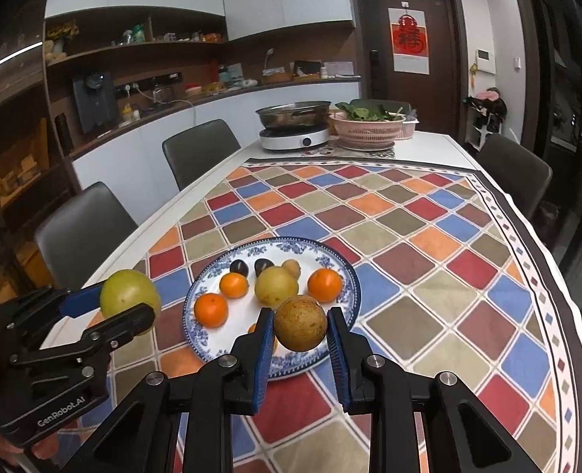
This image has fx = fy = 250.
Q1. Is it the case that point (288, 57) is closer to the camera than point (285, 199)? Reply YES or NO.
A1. NO

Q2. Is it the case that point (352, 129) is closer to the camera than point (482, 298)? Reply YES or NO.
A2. NO

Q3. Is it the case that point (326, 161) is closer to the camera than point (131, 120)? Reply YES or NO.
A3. YES

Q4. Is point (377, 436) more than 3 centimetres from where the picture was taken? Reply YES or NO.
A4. YES

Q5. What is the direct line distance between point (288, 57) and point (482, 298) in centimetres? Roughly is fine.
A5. approximately 223 centimetres

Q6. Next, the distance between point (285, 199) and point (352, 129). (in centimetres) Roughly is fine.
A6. approximately 34 centimetres

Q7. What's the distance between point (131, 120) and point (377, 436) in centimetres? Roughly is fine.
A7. approximately 165 centimetres

